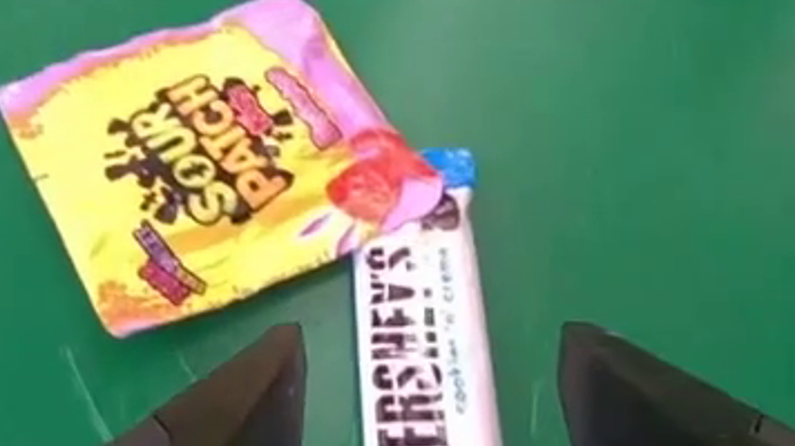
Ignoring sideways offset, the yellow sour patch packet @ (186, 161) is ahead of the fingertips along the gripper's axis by 5.8 cm.
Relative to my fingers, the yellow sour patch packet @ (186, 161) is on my left.
